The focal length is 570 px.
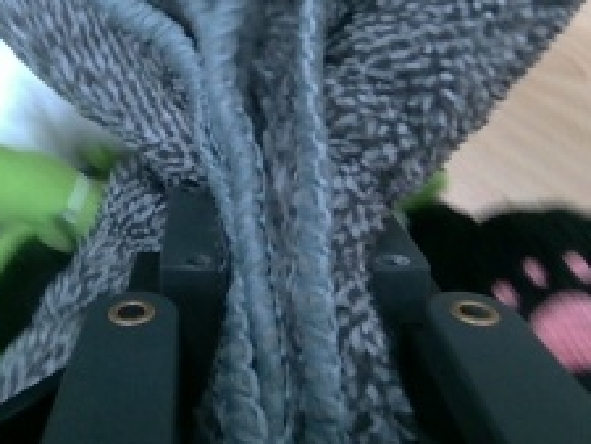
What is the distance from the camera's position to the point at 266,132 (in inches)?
3.25

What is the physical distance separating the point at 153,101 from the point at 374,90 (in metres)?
0.036

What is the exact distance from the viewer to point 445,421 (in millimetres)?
69

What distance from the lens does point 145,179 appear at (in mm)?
100

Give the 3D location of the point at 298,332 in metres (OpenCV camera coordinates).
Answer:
(0.000, 0.014, 0.073)

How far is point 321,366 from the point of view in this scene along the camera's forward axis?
71mm

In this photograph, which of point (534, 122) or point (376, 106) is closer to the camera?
point (376, 106)

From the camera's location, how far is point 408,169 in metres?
0.085

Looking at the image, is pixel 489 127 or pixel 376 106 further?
pixel 489 127

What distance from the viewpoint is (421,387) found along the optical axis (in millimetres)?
74

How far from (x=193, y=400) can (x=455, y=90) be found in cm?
5.6

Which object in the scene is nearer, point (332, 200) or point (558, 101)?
point (332, 200)

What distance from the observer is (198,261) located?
7.5 cm

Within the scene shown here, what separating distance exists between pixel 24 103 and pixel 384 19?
0.102m

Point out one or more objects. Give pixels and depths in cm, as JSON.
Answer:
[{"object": "bunched grey cloth", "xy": [298, 137], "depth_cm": 7.9}]

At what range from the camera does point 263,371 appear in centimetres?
7.3

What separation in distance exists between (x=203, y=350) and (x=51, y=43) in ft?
0.188

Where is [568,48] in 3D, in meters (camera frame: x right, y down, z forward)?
(0.108, -0.070, 0.238)
